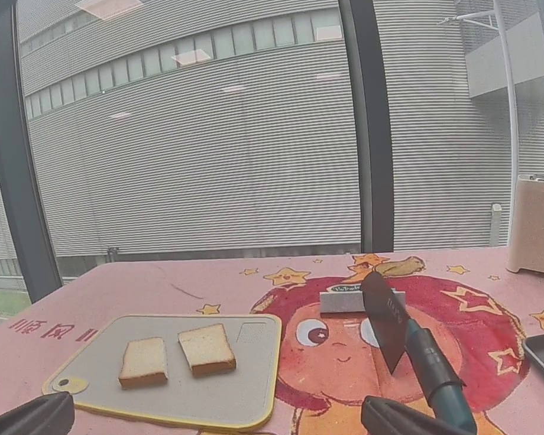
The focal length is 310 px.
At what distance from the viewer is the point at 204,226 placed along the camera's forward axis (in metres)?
1.126

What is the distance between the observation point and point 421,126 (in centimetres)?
92.5

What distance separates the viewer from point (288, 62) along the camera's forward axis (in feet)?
3.180

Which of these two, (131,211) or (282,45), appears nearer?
(282,45)

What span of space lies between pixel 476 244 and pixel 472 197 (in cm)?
16.0

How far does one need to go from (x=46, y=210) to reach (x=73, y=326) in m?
1.143

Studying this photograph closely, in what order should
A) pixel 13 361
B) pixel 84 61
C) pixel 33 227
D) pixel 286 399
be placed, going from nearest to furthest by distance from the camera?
pixel 286 399 < pixel 13 361 < pixel 84 61 < pixel 33 227

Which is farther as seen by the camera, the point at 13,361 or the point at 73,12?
the point at 73,12

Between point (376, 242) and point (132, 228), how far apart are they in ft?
3.004

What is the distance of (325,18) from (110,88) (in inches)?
32.07

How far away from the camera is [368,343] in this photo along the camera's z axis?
32.6 centimetres

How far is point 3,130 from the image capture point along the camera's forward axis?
1015mm

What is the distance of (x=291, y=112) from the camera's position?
1.003m

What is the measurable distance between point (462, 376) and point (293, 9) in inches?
42.21

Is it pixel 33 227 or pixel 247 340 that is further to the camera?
pixel 33 227

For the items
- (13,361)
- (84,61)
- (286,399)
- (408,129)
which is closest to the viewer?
(286,399)

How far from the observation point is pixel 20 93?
109.7cm

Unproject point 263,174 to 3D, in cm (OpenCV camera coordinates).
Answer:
(-2.8, -14.8, 105.8)

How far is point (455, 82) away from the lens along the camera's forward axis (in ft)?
2.898

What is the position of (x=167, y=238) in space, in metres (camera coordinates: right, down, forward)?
(-0.407, 0.079, 1.159)

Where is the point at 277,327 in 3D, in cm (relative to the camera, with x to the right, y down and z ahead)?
(0.9, 13.6, 36.9)

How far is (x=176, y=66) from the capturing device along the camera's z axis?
1.013 metres

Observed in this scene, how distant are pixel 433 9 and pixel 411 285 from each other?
0.903m
